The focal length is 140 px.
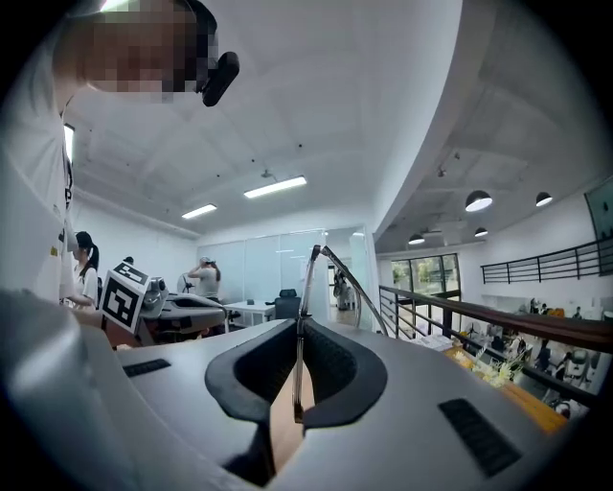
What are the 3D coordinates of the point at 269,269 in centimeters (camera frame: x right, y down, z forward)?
(-87.4, 56.3, 341.4)

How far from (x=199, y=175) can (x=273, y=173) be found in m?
1.867

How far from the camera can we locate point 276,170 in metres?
2.991

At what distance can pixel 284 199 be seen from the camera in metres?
3.651

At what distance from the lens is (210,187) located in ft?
10.928

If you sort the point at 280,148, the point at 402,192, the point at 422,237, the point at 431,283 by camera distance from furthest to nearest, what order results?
the point at 431,283, the point at 422,237, the point at 280,148, the point at 402,192

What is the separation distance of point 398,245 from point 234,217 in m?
5.889

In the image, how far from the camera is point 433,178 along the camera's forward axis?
2.756m

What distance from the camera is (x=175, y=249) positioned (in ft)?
11.945

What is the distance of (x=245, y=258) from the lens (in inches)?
143.68

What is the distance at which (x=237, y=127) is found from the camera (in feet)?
6.292

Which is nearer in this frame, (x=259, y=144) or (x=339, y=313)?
(x=259, y=144)

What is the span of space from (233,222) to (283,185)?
8.083ft

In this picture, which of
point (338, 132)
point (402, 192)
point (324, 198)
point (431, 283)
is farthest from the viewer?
point (431, 283)

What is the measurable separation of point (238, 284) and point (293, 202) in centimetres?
257.2

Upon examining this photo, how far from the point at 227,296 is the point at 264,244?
5.960ft

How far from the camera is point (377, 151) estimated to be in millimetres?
1840

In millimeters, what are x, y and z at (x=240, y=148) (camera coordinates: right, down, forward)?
(-1254, -1900, 2353)

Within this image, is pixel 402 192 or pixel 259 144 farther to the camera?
pixel 259 144

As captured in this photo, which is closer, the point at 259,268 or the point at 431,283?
the point at 259,268

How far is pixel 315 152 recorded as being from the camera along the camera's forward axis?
8.408 ft

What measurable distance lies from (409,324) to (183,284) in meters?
5.446

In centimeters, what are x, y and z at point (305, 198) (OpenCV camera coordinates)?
(-2.1, -121.2, 351.7)
